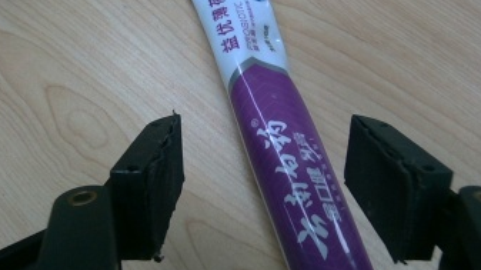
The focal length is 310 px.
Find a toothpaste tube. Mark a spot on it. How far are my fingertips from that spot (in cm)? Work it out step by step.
Where the fingertips would meet: pixel (263, 140), depth ~ 11.2 cm
Toothpaste tube: pixel (314, 225), depth ~ 11.1 cm
Ahead = object depth - fingertip depth = 11.1 - 11.2 = -0.1 cm
Right of the fingertips ~ 1.8 cm
Down from the fingertips ~ 3.0 cm
Straight-line distance = sqrt(ahead**2 + right**2 + down**2) = sqrt((-0.1)**2 + 1.8**2 + 3.0**2) = 3.5 cm
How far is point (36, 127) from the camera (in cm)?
14.8
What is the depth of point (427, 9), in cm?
17.8
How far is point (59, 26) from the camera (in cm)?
16.8
